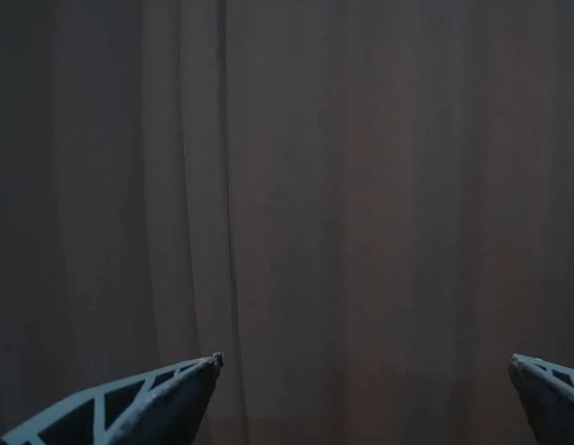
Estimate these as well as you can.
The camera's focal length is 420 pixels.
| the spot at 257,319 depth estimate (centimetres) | 78.2 |
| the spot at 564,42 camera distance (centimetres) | 63.5 |
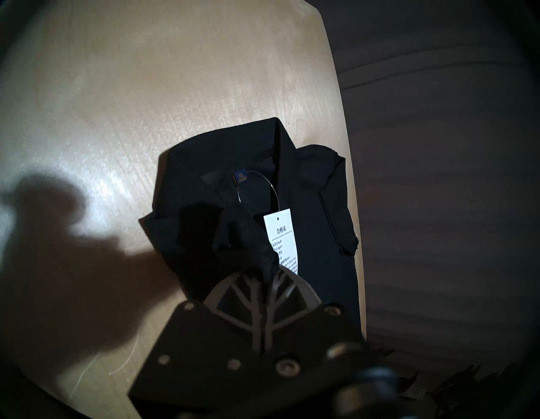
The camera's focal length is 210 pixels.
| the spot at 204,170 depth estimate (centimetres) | 16.2 |
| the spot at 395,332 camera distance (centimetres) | 114.9 |
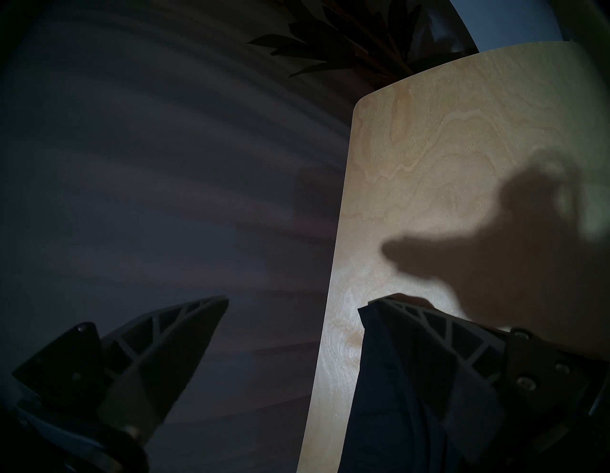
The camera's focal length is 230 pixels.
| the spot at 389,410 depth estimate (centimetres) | 20.7 |
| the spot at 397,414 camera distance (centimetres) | 19.9 |
